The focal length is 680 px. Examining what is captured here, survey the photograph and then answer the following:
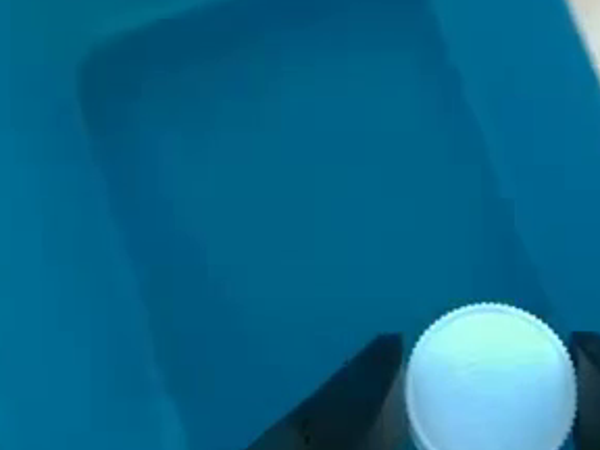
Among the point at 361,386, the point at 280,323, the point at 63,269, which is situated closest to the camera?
the point at 361,386

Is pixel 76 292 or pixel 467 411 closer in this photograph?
pixel 467 411

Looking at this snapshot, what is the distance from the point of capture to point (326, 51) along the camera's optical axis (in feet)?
0.649

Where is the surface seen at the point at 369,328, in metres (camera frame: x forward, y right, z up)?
(0.183, 0.020, -0.028)

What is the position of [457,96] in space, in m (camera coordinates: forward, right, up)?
(0.190, 0.046, 0.037)

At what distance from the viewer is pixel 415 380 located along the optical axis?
9.7cm

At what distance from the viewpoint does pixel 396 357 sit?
0.093 metres

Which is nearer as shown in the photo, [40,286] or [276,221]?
[40,286]

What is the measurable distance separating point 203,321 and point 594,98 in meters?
0.117

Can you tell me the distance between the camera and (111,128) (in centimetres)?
20.1

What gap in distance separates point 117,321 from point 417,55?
0.361 ft

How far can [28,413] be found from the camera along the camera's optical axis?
0.440ft

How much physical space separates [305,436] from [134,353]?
0.124 metres

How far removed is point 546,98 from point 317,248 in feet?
0.248

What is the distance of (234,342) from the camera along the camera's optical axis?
7.38 inches

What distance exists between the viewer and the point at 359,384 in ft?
0.272

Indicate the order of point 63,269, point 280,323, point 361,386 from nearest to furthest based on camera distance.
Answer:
point 361,386
point 63,269
point 280,323

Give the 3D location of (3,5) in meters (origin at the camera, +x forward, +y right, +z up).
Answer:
(0.174, -0.068, 0.052)

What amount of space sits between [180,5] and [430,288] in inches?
4.21

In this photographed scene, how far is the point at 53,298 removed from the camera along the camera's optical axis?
0.156 m

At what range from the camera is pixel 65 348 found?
0.154 m

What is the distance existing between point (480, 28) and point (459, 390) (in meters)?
0.110

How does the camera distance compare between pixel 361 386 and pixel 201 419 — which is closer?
pixel 361 386
